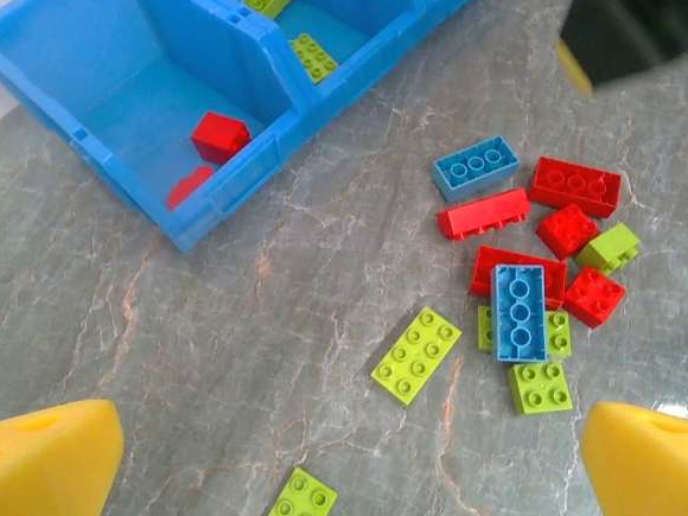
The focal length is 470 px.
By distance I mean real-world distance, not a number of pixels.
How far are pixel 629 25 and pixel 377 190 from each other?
227mm

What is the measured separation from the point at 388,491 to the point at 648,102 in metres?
0.41

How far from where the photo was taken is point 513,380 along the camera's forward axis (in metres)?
0.31

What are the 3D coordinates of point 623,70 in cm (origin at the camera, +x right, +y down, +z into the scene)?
(13.2, -8.9, 21.7)

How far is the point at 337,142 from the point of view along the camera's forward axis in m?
0.43

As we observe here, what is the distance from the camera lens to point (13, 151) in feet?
1.50

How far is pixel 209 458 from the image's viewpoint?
32.2 cm

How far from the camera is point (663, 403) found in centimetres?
31.4

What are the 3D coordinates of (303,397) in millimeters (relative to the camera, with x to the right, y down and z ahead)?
(-29, 100, 334)

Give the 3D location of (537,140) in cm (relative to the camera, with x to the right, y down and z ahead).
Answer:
(17.4, -10.5, 41.4)

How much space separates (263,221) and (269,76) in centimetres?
11.7

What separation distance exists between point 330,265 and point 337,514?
0.18m

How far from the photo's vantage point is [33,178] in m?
0.44

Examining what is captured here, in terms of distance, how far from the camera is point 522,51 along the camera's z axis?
463 mm

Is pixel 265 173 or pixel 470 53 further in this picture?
pixel 470 53

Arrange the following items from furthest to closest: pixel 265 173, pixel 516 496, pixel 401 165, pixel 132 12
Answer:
pixel 132 12 > pixel 401 165 > pixel 265 173 > pixel 516 496

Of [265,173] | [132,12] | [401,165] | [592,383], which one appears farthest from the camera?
[132,12]

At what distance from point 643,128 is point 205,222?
0.39 m

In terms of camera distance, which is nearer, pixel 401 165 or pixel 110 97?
pixel 401 165

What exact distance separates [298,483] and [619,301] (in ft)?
0.87

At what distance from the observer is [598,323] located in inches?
12.86

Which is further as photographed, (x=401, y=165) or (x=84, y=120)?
(x=84, y=120)

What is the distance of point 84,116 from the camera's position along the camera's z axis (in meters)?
0.47
